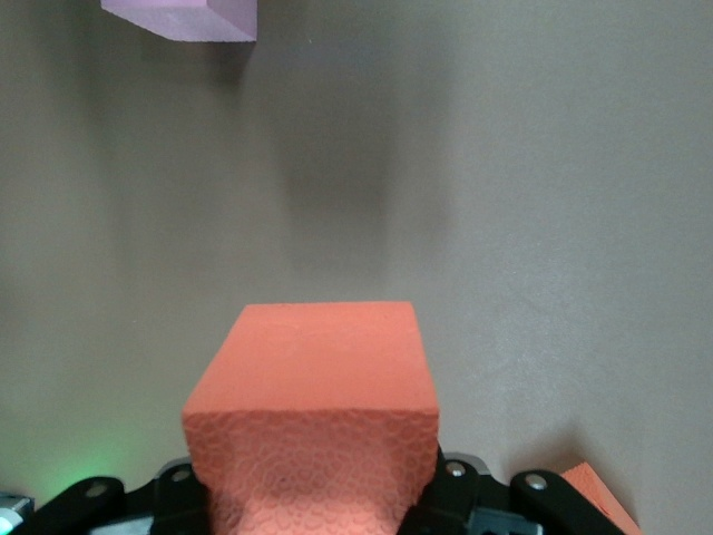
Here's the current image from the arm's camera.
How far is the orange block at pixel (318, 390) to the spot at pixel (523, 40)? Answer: 9.0 in
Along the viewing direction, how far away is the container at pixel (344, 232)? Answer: not in the image
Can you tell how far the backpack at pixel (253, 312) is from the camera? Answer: no backpack in this image
